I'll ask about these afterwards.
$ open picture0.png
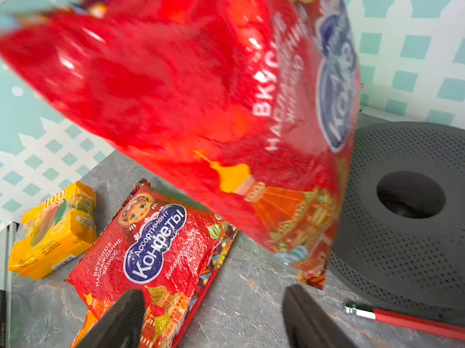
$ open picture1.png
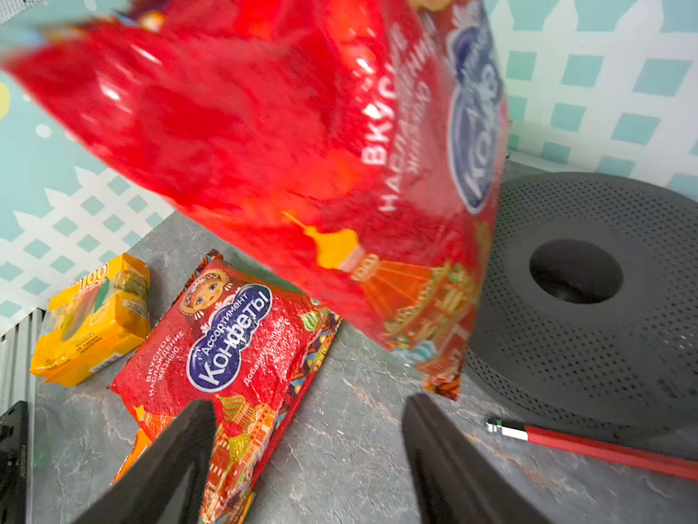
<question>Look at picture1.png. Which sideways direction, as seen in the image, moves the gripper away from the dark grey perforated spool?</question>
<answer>left</answer>
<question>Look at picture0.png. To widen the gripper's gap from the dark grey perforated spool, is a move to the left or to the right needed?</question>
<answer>left</answer>
